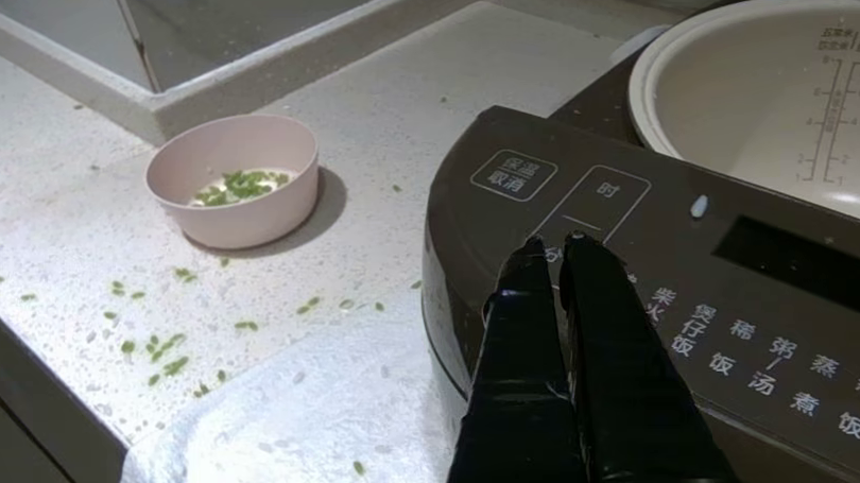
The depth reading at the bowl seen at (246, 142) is 53.0 cm.
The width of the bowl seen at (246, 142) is 12.2 cm.
